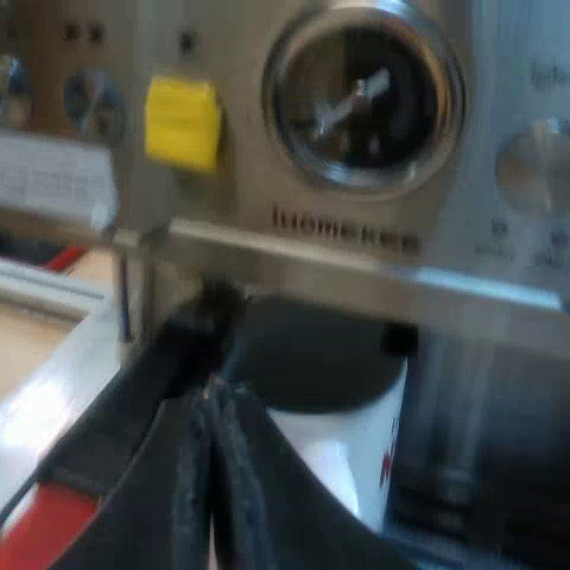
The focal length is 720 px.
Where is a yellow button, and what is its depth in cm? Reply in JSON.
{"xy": [183, 113], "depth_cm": 18.4}
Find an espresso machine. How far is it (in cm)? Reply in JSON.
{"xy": [349, 157], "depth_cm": 17.6}
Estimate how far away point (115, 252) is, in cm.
22.4
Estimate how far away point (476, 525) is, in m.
0.343
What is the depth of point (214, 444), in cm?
10.0
